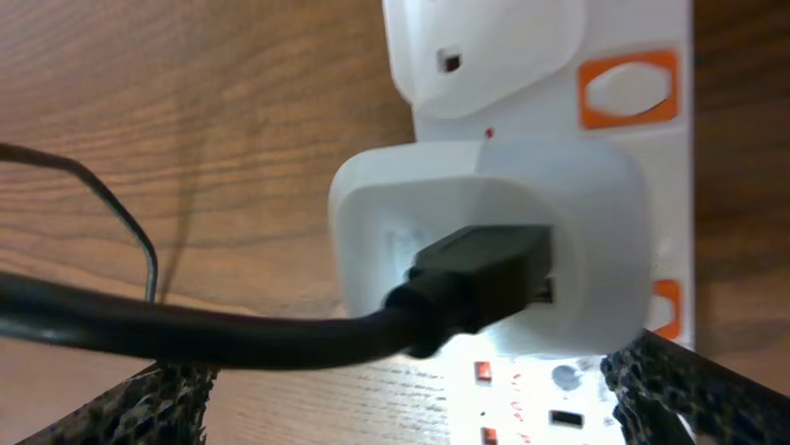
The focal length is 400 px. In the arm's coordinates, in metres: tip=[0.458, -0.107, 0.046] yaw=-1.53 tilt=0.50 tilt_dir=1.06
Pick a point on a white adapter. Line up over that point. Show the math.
White adapter: pixel (415, 190)
Where the gripper would land: (457, 293)
Offset right in the image ≈ 0.008 m, ignoring height (the point only appears left of the landing spot because of the viewpoint)
Offset up in the image ≈ 0.043 m
Image right, in the arm's axes = (cos(yaw), sin(yaw)) = (cos(-1.53), sin(-1.53)) = (0.041, -0.999)
Image up, in the arm's axes = (-sin(yaw), cos(yaw)) = (0.999, 0.041)
Move = offset right * image right + offset up * image up = 0.008 * (0.041, -0.999) + 0.043 * (0.999, 0.041) = (0.043, -0.006) m
New position = tip + move = (0.458, -0.107) + (0.043, -0.006) = (0.501, -0.113) m
Distance to move = sqrt(0.043^2 + (-0.006)^2) = 0.043 m
Lined up before the move (within 0.02 m)? 0.043 >= 0.02, so no
